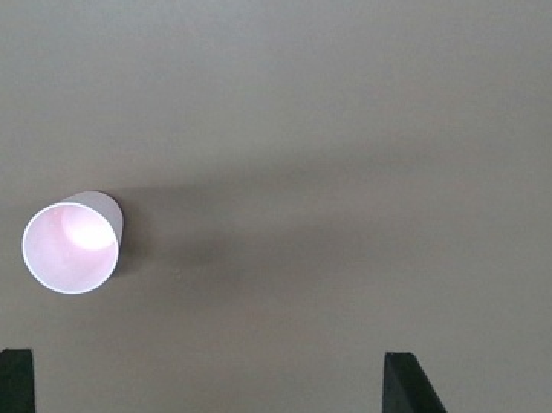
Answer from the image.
how far ahead along the gripper direction is the cup
(in cm) Just the number. 37.3
Which way is the cup from the gripper, left or right? left
